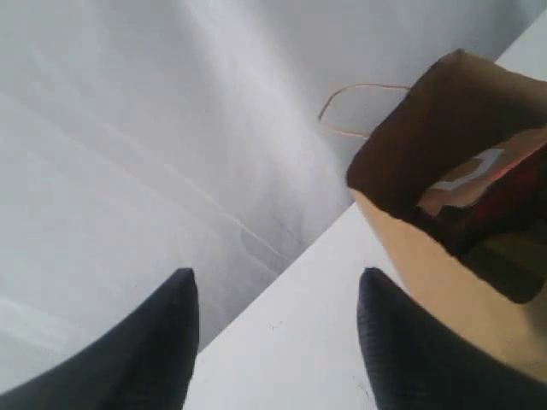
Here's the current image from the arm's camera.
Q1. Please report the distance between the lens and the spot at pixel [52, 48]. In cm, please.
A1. The distance between the lens and the spot at pixel [52, 48] is 56.8 cm.

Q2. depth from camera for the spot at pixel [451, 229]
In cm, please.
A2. The camera is separated from the spot at pixel [451, 229] by 34.1 cm.

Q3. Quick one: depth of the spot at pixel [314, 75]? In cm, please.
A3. The distance from the camera to the spot at pixel [314, 75] comes out to 71.7 cm.

